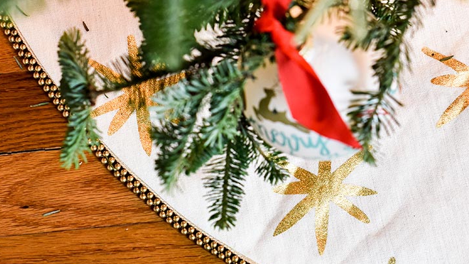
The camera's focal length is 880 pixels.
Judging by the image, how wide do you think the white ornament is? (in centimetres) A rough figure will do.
Measured across, the white ornament comes to 8 centimeters.
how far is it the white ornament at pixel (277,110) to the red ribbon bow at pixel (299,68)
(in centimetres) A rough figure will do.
The white ornament at pixel (277,110) and the red ribbon bow at pixel (299,68) are 4 centimeters apart.
